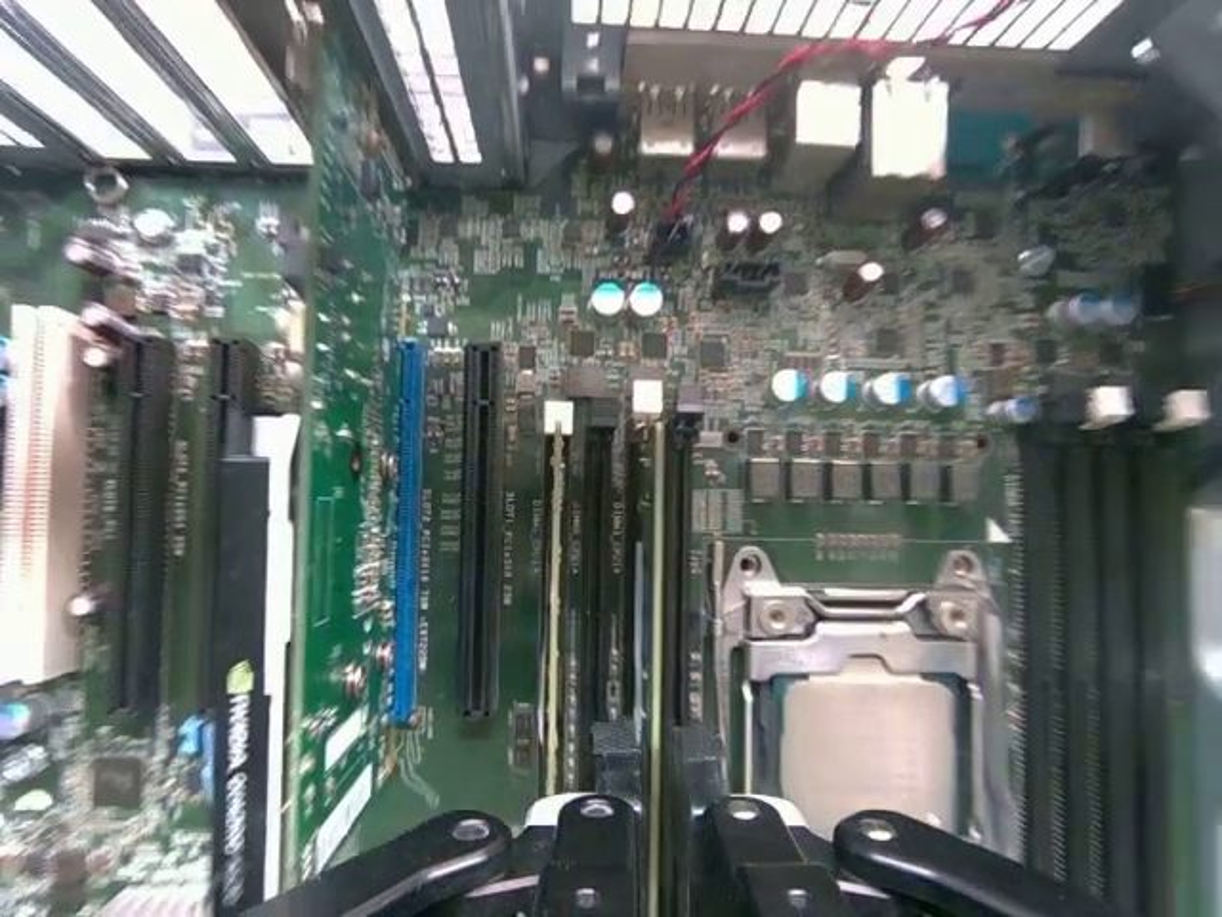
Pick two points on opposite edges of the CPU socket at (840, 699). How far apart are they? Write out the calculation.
Real size ≈ 7.5 cm
Endpoints: (719, 701), (1005, 697)
Apparent size = √((1005 − 719)² + (701 − 697)²) = 286 px
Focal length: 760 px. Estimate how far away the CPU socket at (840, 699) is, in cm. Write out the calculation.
Depth = focal length × real size ÷ apparent size = 760 × 7.5 ÷ 286 = 19.9 cm
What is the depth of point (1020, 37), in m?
0.16
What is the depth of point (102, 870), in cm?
18.0
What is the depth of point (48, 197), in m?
0.19
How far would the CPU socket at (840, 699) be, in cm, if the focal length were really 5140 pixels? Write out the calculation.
Depth = focal length × real size ÷ apparent size = 5140 × 7.5 ÷ 286 = 134.8 cm
